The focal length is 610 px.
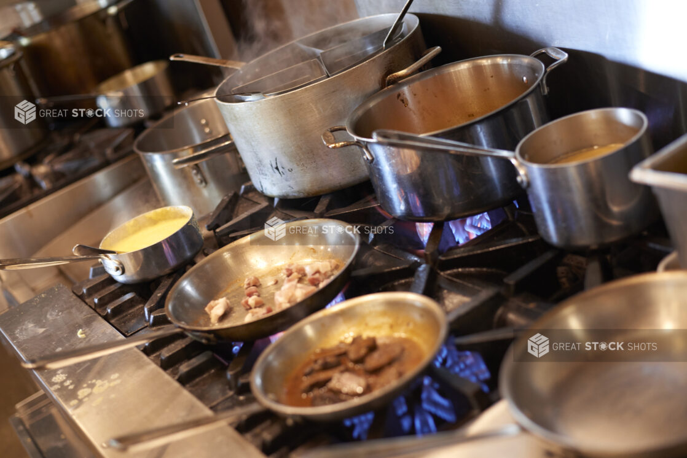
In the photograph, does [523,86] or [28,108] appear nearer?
[523,86]

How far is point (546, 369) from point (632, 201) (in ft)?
0.93

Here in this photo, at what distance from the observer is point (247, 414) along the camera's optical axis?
2.89ft

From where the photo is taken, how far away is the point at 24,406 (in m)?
1.43

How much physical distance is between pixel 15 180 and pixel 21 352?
1.33 m

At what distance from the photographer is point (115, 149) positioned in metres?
2.47

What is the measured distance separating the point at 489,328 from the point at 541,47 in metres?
0.64

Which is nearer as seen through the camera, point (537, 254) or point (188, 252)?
point (537, 254)

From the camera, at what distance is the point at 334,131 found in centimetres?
129

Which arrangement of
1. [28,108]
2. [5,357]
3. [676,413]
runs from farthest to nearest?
[5,357] → [28,108] → [676,413]

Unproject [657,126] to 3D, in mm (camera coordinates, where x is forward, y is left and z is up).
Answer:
(1056, -544, 177)

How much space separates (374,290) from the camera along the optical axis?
1.12m

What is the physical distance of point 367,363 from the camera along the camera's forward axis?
0.86 m

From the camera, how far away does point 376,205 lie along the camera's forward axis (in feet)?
4.40

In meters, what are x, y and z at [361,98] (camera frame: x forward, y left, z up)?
(1.33, -0.04, 0.28)

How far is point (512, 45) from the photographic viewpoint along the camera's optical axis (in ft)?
4.40

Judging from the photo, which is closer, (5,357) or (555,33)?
(555,33)

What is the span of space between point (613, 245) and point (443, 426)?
1.20 feet

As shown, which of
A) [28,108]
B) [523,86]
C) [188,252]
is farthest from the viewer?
[28,108]

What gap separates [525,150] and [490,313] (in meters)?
0.26

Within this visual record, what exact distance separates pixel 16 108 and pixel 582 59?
215 cm

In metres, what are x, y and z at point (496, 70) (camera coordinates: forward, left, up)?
(1.25, -0.31, 0.33)

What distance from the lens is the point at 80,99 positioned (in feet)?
9.11
